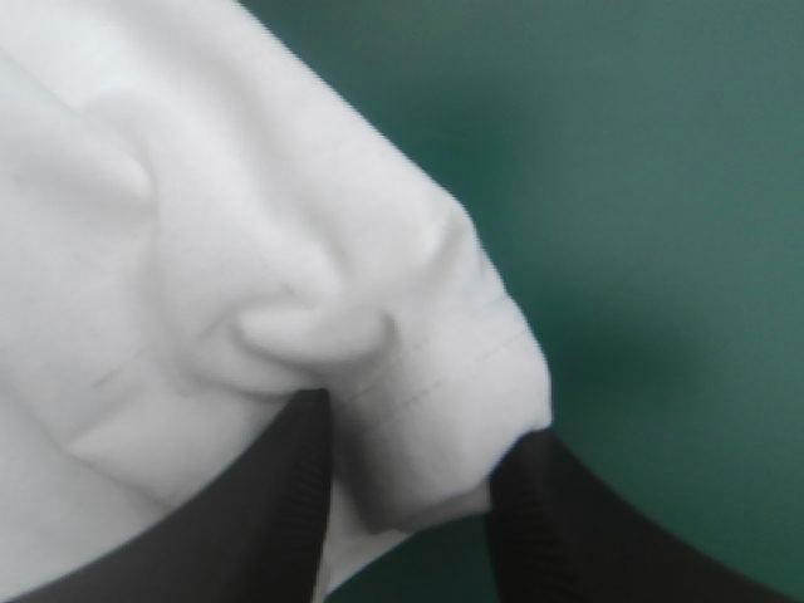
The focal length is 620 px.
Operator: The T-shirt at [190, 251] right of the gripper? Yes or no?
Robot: no
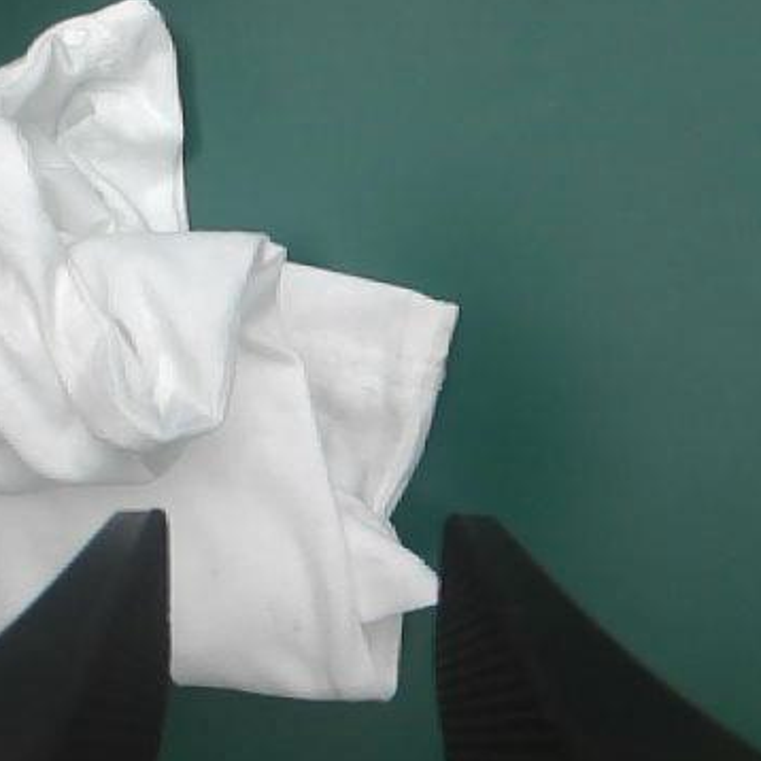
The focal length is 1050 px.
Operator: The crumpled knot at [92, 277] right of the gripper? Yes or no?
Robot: no
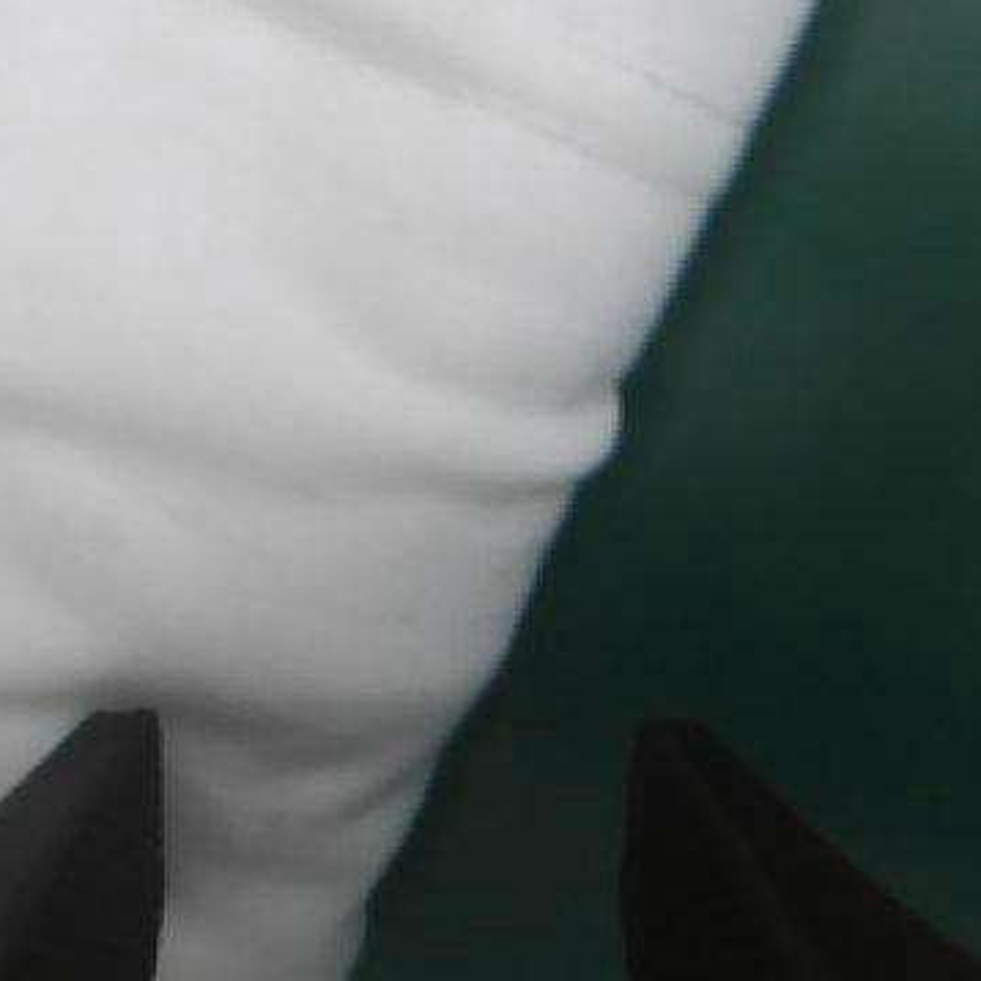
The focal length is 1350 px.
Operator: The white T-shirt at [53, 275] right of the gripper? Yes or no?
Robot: no
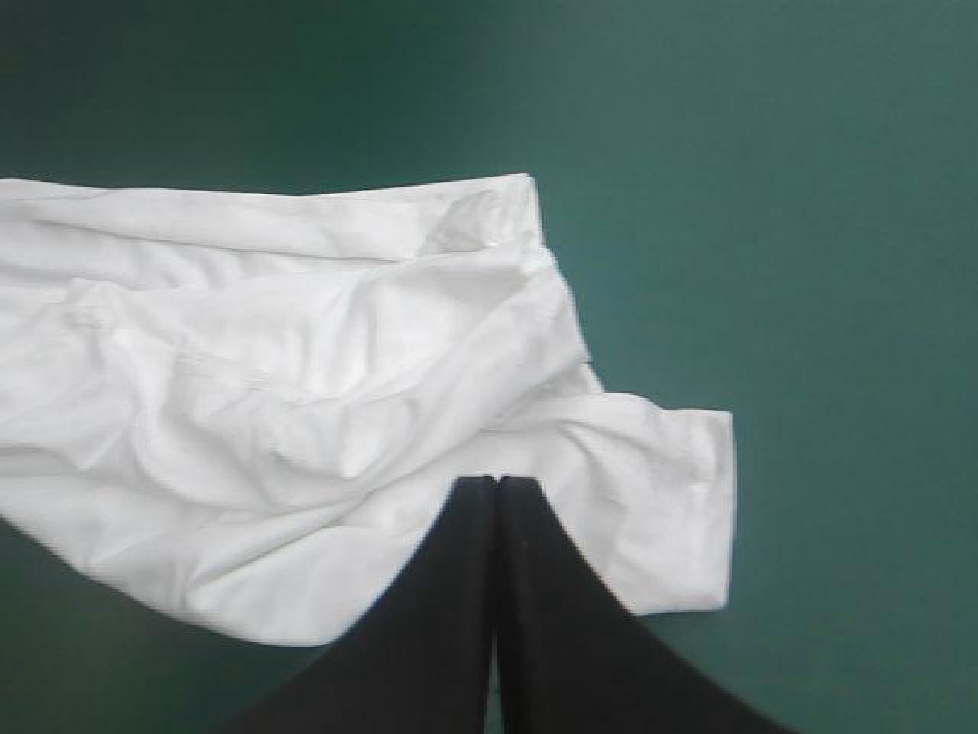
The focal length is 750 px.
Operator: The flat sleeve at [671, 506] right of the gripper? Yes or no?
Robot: yes
